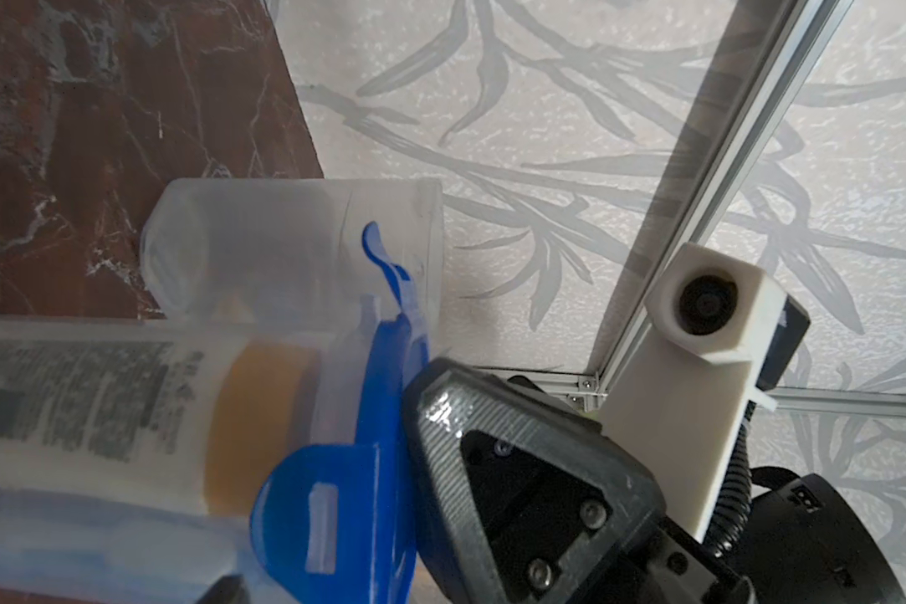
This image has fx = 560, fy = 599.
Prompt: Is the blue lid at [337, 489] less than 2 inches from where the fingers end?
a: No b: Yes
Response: b

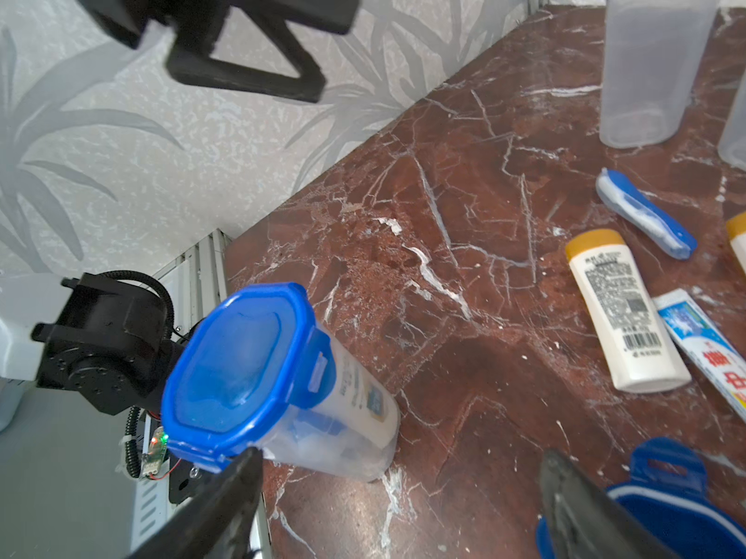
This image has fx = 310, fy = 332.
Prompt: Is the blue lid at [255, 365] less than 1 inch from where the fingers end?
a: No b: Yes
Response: a

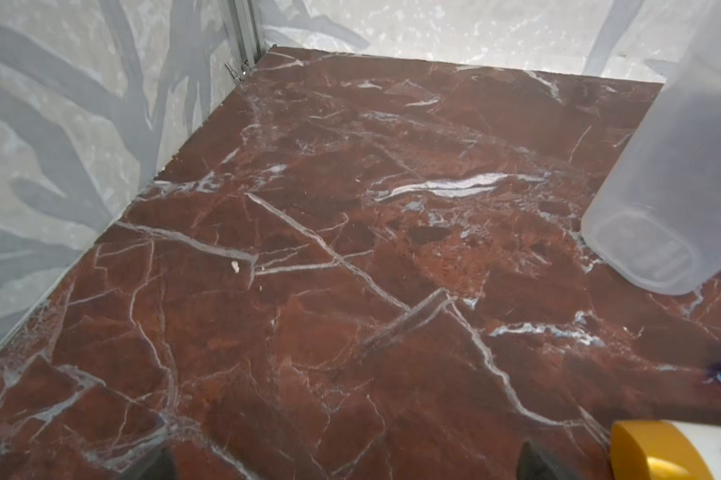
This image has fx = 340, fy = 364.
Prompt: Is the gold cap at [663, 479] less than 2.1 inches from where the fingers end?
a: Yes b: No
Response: b

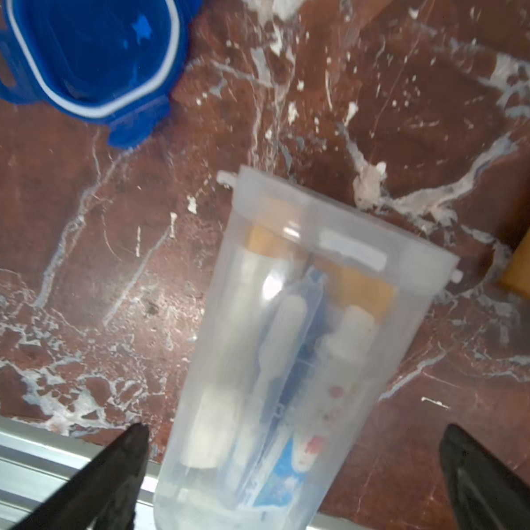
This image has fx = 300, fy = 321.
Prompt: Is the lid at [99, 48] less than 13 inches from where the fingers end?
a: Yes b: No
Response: a

